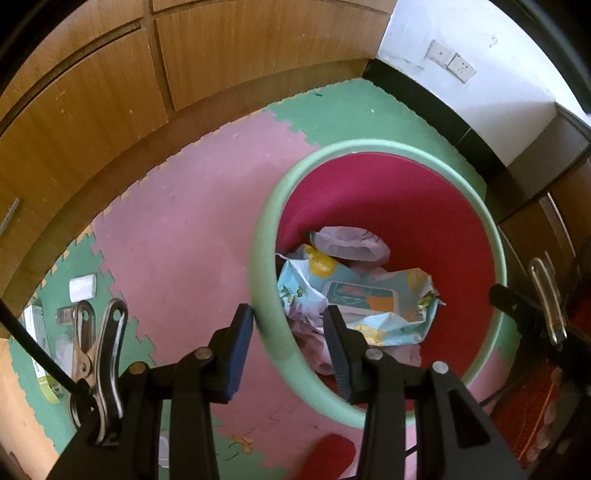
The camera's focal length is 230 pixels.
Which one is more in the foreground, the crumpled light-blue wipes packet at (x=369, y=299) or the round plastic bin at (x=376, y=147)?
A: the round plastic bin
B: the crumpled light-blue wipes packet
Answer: A: the round plastic bin
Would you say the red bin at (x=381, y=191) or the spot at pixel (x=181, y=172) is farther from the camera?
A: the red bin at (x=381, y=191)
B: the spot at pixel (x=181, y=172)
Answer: B: the spot at pixel (x=181, y=172)
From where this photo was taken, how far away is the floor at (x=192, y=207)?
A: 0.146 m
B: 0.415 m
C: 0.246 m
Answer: B: 0.415 m
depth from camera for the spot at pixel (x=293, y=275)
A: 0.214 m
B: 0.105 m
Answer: A: 0.214 m
